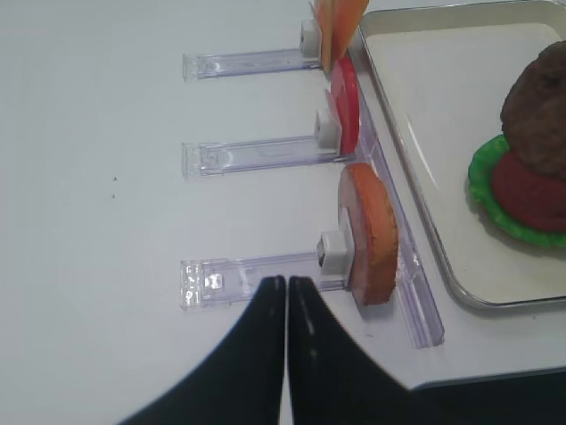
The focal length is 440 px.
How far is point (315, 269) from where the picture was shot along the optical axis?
346mm

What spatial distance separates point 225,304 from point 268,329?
257 millimetres

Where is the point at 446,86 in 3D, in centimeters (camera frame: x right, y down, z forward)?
(16.7, -13.0, 44.5)

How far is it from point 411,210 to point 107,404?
270 mm

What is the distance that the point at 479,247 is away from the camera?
347 millimetres

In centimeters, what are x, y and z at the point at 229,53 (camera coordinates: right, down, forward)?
(-6.2, -18.5, 50.2)

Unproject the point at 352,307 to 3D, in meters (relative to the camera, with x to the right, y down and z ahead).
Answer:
(0.052, 0.070, 0.329)

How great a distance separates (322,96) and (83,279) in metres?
0.29

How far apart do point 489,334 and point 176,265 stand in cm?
23.9

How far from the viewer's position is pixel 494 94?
433mm

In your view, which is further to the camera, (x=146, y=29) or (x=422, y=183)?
(x=146, y=29)

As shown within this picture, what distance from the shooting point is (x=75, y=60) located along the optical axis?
50.6 cm

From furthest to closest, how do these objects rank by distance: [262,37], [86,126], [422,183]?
[262,37] → [86,126] → [422,183]

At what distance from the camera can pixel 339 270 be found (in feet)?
1.04

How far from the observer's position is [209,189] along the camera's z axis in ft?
1.30

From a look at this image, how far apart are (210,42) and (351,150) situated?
24.4 cm

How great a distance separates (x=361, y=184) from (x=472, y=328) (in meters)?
0.14

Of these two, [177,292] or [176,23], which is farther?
[176,23]

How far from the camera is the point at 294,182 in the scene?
1.303 ft

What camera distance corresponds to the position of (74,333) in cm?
33.4

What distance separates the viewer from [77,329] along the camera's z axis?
0.34m

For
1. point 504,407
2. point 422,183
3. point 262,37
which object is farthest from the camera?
point 262,37

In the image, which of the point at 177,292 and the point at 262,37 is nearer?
the point at 177,292
